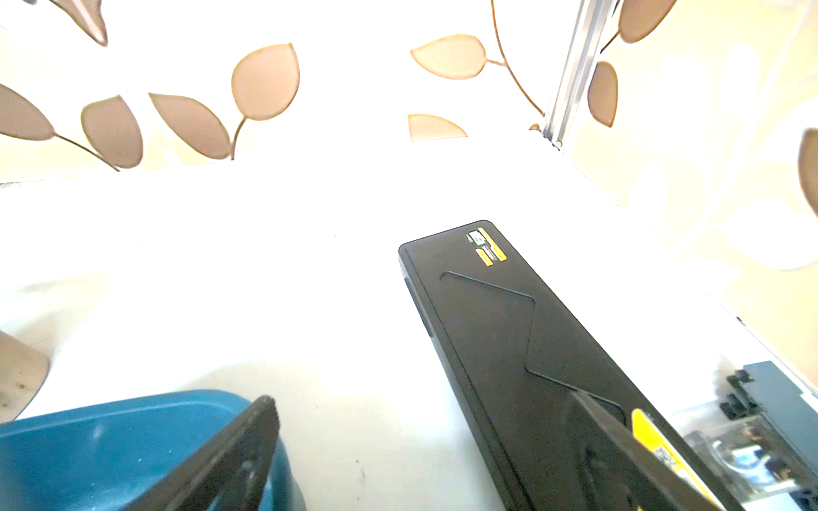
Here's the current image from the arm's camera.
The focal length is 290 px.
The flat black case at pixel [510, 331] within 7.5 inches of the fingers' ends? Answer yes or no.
Yes.
